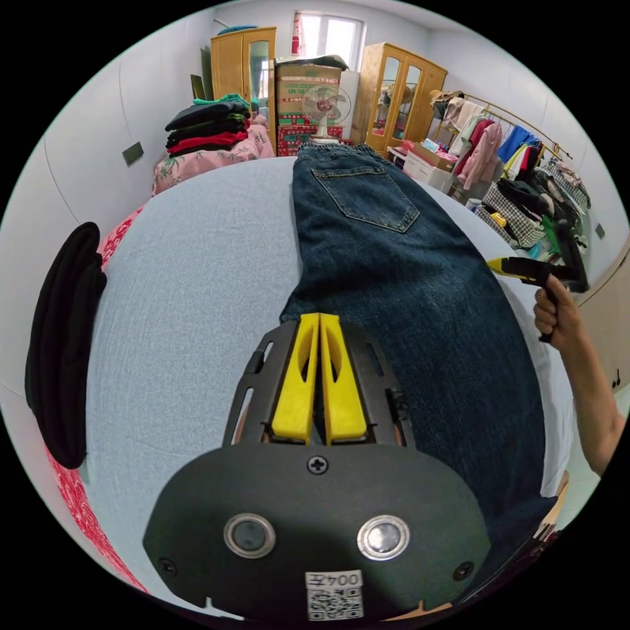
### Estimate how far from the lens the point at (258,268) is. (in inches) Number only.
9.7

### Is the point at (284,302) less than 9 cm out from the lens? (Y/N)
N

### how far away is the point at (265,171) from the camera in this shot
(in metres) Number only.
0.385

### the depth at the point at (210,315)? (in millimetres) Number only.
212

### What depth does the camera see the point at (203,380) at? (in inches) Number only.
7.0

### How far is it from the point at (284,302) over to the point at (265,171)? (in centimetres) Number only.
41.9

